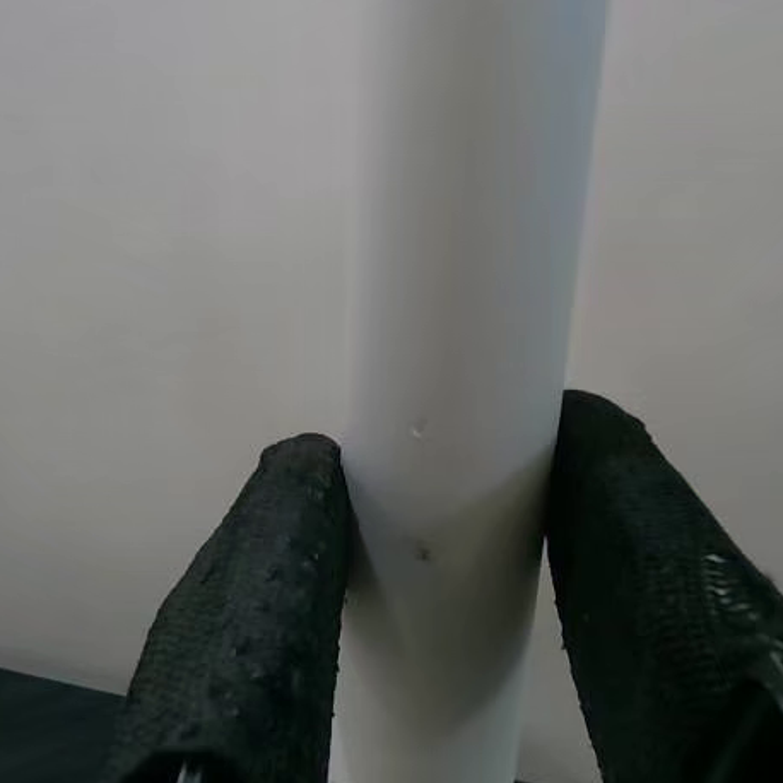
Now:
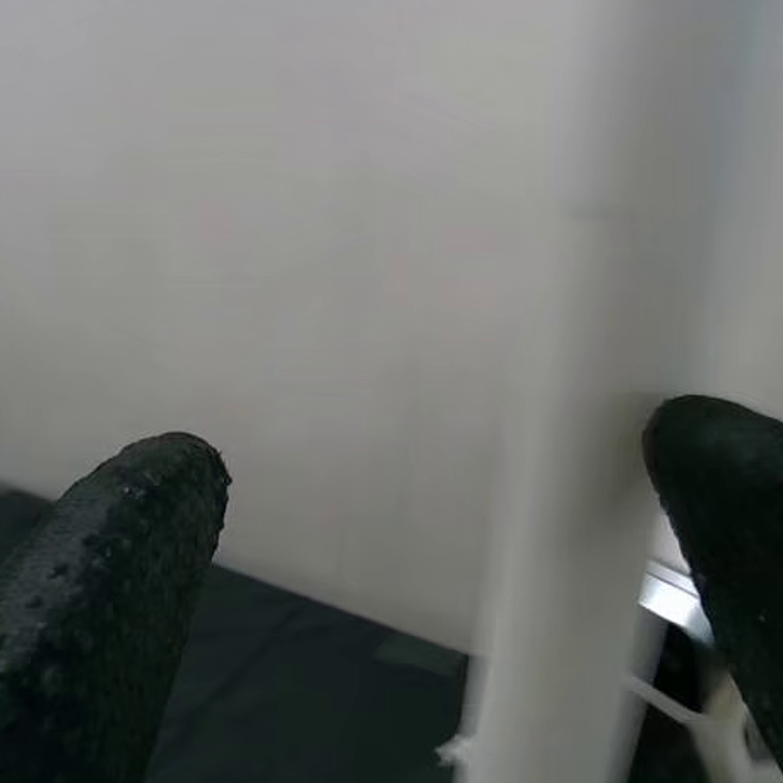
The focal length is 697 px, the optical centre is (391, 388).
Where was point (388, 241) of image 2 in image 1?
[280, 333]
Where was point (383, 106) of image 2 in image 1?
[266, 199]
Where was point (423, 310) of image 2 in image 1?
[320, 401]
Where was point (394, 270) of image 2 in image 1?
[288, 362]
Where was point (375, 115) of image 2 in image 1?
[258, 207]
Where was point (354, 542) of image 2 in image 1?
hidden
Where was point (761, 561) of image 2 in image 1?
on the gripper
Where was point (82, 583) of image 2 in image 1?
on the gripper
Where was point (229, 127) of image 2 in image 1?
[105, 219]
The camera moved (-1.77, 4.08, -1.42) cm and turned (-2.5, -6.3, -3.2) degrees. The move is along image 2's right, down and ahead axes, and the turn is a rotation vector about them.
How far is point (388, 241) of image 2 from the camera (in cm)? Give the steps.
Match in image 1: (280, 333)
Lens distortion: small
Corrected for the turn = (280, 333) rotated by (2.5, 6.3, 3.2) degrees = (361, 299)
Parallax in y = 299 - 241 = 58 px
Pixels from centre = 299 - 388 = -89 px
Depth = (focal length × move down - pixels from centre × move ahead) / parallax = (697 × 4.08 - (-89) × (-1.42)) / 58 = (2843.76 - 126.38) / 58 = 2717.38 / 58 = 46.9 cm
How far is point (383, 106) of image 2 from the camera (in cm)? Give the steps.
Match in image 1: (266, 199)
Lens distortion: small
Corrected for the turn = (266, 199) rotated by (2.5, 6.3, 3.2) degrees = (354, 164)
Parallax in y = 164 - 106 = 58 px
Pixels from centre = 164 - 388 = -224 px
Depth = (focal length × move down - pixels from centre × move ahead) / parallax = (697 × 4.08 - (-224) × (-1.42)) / 58 = (2843.76 - 318.08) / 58 = 2525.68 / 58 = 43.5 cm
